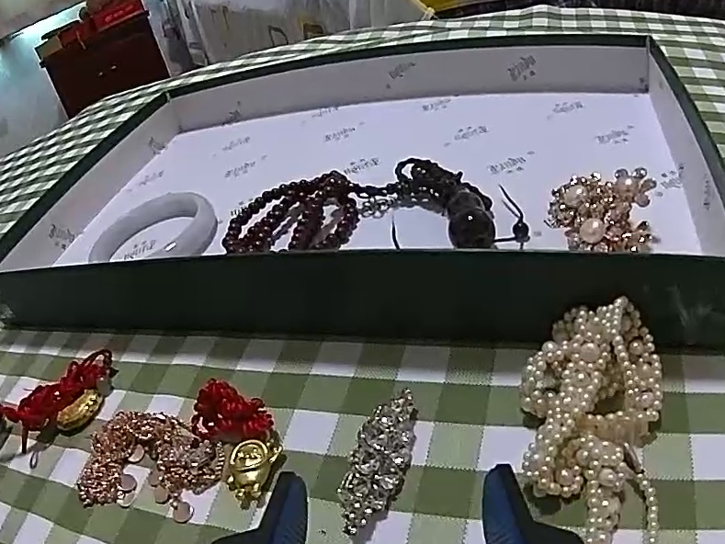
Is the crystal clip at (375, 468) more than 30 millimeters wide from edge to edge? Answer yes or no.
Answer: no
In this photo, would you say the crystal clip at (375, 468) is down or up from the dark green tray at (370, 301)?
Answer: down
